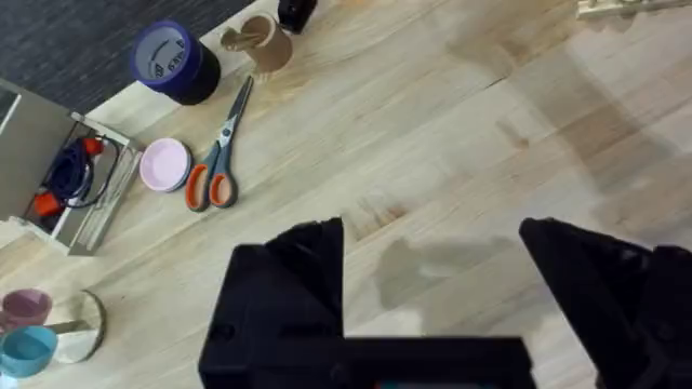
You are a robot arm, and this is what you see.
camera to the purple tape roll at (x=174, y=58) distance pls
Round it. Say it as you would aloud. Answer: Fifty-six centimetres
Camera-to-wooden cup at (x=261, y=44) range? Round it. Say it as you would aloud. Answer: Fifty-two centimetres
Compare the depth of the pink lid at (x=165, y=165) and the point at (x=555, y=47); which is closer to the camera? Answer: The point at (x=555, y=47)
Guess how far the point at (x=462, y=28) is from the lens. Round it. Say it as you would aloud. Answer: Fifty-one centimetres
Roughly how far is the pink lid at (x=165, y=165) from the purple tape roll at (x=174, y=58) in the actual scene? Round it. Say it as you would aloud. Answer: Fifteen centimetres
Please tell me the depth of the point at (x=546, y=90) as seen from the camera. Round it. Say it as you would aloud. Answer: Forty-seven centimetres
How far from the camera would you say the point at (x=157, y=63) is? Round it. Say it as you would aloud. Answer: Fifty-six centimetres
Which has the larger depth value, the point at (x=161, y=156) or the point at (x=458, y=299)? Answer: The point at (x=161, y=156)
